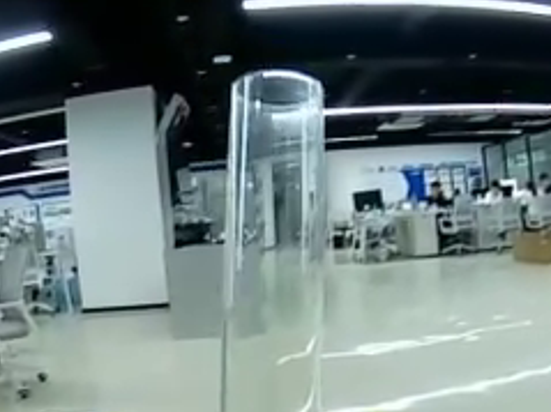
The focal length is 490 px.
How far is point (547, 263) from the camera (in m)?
4.904
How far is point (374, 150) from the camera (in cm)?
556.4
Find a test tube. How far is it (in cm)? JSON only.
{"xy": [277, 136], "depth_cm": 9.2}
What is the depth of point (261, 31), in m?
4.193
